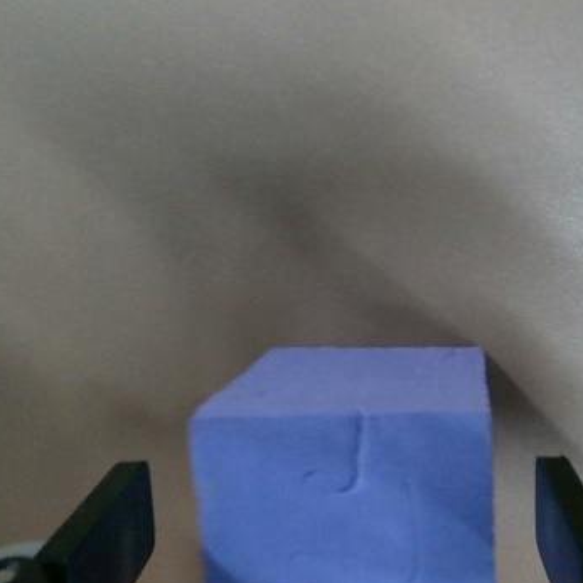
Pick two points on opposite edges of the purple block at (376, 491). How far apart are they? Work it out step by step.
True size ≈ 5.7 cm
Edges: (197, 491), (491, 491)
Apparent size = 491 − 197 = 294 px
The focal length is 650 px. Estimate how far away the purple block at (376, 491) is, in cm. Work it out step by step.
Depth = focal length × true size / apparent size = 650 × 5.7 / 294 = 12.6 cm
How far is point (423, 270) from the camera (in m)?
0.18
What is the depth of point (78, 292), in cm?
19.6
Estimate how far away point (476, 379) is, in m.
0.15
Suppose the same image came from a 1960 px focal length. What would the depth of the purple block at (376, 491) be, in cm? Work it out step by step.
Depth = focal length × true size / apparent size = 1960 × 5.7 / 294 = 38.0 cm
